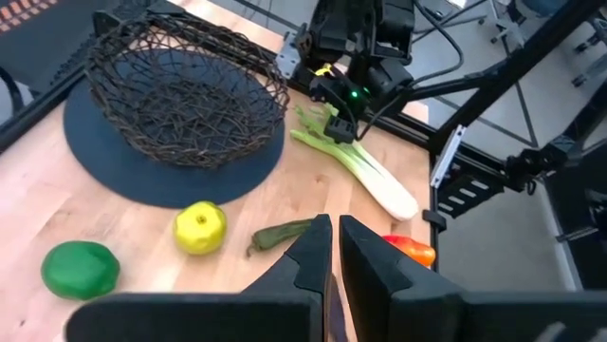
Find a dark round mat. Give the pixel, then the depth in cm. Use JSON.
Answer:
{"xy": [142, 180], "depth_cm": 48.2}

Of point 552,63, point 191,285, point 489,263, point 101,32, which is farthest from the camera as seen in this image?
point 552,63

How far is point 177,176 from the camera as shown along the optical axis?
0.505 metres

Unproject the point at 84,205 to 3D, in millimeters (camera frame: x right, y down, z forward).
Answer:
(-318, 46, 438)

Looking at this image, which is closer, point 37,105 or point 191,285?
point 191,285

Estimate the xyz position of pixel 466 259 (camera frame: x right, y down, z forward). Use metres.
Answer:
(0.910, 0.487, 1.730)

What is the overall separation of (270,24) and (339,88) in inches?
81.92

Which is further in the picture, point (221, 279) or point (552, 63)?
point (552, 63)

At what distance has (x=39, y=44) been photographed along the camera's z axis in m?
1.543

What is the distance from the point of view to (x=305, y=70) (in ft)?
2.350

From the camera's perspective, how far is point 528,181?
78.0 centimetres

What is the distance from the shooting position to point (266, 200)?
54.3 centimetres

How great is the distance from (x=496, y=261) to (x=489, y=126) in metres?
1.401

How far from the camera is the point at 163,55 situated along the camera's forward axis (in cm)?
61.6

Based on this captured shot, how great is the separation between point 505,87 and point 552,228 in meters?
2.123

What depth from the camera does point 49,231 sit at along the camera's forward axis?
0.406 metres

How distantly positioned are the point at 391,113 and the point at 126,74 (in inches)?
18.52

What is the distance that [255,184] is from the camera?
1.804 feet
